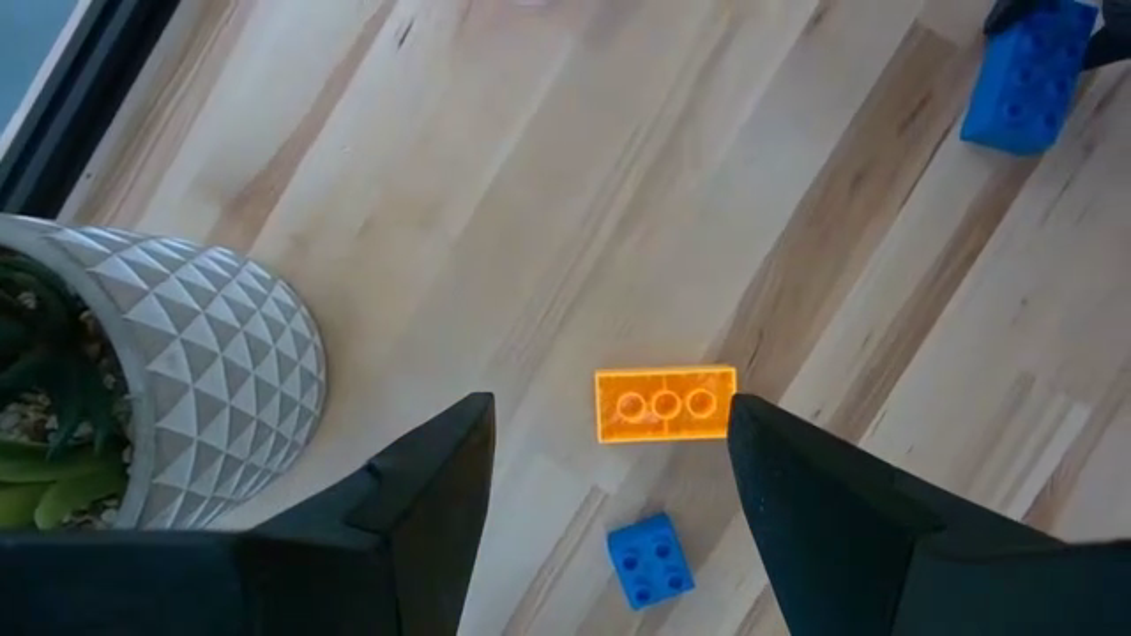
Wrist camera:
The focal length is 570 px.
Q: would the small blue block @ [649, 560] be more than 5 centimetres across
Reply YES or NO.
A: NO
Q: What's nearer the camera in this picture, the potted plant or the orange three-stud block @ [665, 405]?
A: the potted plant
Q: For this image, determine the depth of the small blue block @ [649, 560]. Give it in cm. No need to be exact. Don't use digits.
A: twenty-six centimetres
